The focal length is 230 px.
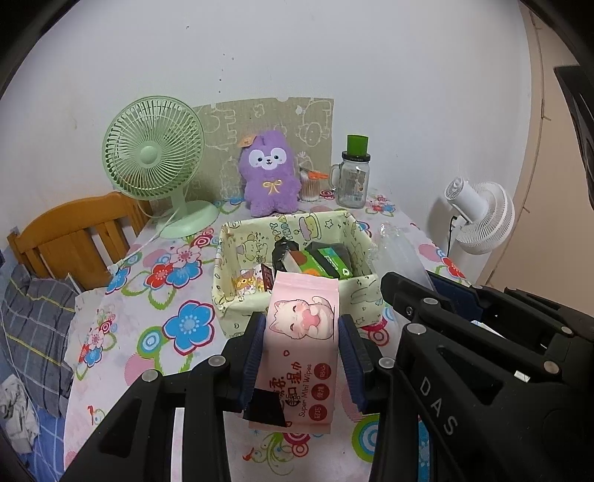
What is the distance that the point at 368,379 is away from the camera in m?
0.07

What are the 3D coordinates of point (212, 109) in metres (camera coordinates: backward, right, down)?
(-0.469, -0.226, -0.390)

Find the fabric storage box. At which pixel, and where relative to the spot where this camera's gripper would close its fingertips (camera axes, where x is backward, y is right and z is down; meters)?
[361,299], offset (-0.114, 0.069, 0.010)

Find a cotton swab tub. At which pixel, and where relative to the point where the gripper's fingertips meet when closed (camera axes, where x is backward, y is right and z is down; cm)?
[310, 185], offset (-44.5, 2.9, -22.9)

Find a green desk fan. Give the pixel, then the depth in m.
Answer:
(156, 162), 0.329 m

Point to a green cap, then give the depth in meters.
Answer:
(357, 146), 0.482 meters

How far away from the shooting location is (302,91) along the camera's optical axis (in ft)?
1.58

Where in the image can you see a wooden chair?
(74,233)

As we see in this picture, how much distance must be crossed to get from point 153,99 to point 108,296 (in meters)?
0.38

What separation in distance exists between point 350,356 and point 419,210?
0.86 meters

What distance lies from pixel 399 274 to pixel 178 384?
4.90 inches

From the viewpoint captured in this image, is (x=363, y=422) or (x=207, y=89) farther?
(x=207, y=89)

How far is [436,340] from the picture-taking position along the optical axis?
6.1 centimetres

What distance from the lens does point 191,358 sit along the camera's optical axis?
9.90 inches

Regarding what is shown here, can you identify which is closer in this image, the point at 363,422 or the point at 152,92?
the point at 363,422

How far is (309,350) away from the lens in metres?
0.11

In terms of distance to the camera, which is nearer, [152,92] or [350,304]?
[350,304]

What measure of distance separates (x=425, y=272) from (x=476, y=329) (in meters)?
0.07

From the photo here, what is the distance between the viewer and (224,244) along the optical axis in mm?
288

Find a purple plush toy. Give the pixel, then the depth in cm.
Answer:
[269,175], 50.2 cm

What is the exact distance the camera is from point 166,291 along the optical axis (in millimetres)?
343

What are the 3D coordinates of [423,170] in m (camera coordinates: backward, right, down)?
(-0.685, 0.440, -0.317)

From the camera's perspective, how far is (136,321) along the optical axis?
28.8cm
